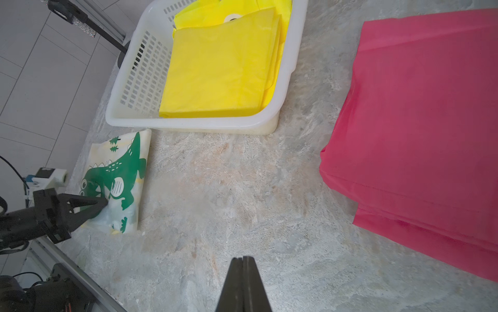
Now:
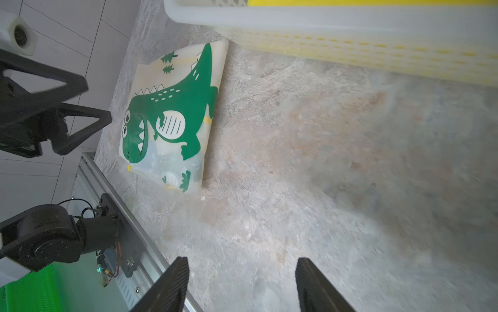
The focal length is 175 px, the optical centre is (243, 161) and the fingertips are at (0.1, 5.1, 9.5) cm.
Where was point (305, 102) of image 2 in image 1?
[197, 154]
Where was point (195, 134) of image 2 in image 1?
[130, 191]
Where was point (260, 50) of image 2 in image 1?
[171, 130]
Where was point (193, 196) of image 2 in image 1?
[136, 234]
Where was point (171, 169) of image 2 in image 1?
[116, 218]
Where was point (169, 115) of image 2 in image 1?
[116, 180]
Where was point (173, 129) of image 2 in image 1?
[117, 190]
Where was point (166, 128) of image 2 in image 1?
[114, 189]
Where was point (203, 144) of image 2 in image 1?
[136, 196]
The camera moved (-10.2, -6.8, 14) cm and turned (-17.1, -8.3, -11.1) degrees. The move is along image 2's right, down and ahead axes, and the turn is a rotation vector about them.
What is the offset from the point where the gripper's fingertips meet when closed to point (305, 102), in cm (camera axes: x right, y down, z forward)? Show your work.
In image 1: (197, 154)
Lens distortion: small
Without the rotation = (197, 154) rotated by (17.1, 8.3, 11.1) degrees = (229, 94)
Shift in x = 229 − 305 = -76 px
Pixels from centre = 229 − 243 = -14 px
Depth = (focal length × move right − pixels from centre × move ahead) / shift = (175 × (-10.2) − (-14) × 14) / (-76) = (-1785 − (-196)) / (-76) = -1589 / (-76) = 20.9 cm
Right of the camera ≈ 7.5 cm
Down from the camera ≈ -6.6 cm
Offset = (right, down, depth) − fingertips = (7.5, -6.6, 20.9) − (0.1, 5.1, 9.5) = (7.4, -11.7, 11.4) cm
Between the fingers? no
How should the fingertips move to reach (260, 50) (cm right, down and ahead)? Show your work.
In image 1: (171, 130)
Lens distortion: small
Without the rotation = (171, 130) rotated by (17.1, 8.3, 11.1) degrees = (206, 62)
Shift in x = 206 − 260 = -54 px
Pixels from centre = 206 − 243 = -37 px
Depth = (focal length × move right − pixels from centre × move ahead) / shift = (175 × (-10.2) − (-37) × 14) / (-54) = (-1785 − (-518)) / (-54) = -1267 / (-54) = 23.5 cm
Right of the camera ≈ 2.3 cm
Down from the camera ≈ -14.0 cm
Offset = (right, down, depth) − fingertips = (2.3, -14.0, 23.5) − (0.1, 5.1, 9.5) = (2.2, -19.1, 14.0) cm
Between the fingers? no
